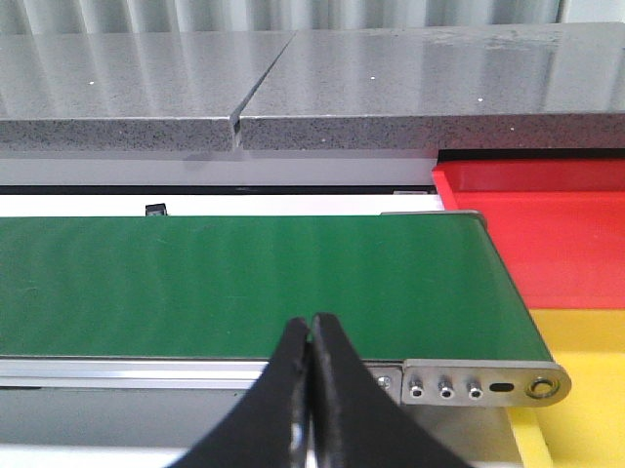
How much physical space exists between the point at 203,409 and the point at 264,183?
13.32 inches

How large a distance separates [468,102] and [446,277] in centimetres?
29.0

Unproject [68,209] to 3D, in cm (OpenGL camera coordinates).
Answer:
(-27.3, 1.6, -55.1)

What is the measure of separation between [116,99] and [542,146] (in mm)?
484

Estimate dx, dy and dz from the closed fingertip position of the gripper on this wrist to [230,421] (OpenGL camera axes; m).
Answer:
(-0.015, 0.002, 0.045)

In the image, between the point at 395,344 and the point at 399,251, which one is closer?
the point at 395,344

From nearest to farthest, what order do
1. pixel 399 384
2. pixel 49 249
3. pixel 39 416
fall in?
1. pixel 399 384
2. pixel 39 416
3. pixel 49 249

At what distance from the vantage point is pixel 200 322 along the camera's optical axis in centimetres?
27.2

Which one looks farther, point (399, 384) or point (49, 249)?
point (49, 249)

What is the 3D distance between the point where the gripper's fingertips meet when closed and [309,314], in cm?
16.0

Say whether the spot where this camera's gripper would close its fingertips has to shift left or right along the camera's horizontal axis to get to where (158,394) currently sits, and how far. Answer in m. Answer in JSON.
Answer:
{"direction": "left", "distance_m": 0.084}

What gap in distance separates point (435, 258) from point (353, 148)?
228 mm

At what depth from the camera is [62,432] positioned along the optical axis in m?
0.283

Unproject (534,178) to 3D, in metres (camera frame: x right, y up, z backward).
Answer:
(0.245, 0.048, -0.526)

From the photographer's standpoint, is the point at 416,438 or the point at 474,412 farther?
the point at 474,412

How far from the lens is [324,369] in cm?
8.8

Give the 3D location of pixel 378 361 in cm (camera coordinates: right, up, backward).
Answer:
(3.5, -7.0, -24.3)

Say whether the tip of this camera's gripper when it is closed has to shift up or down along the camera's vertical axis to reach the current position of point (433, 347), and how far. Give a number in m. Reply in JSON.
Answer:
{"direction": "down", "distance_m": 0.032}

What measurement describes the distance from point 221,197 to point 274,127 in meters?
0.109

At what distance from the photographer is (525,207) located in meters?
0.511

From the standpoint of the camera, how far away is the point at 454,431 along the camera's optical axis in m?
0.263

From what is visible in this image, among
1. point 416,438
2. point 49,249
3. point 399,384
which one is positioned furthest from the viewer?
point 49,249

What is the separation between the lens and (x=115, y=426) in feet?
0.909

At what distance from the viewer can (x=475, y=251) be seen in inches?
12.79

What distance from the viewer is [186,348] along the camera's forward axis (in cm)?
25.6

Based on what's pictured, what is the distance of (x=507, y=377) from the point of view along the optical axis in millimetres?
237

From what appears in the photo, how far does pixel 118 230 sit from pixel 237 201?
20.0 centimetres
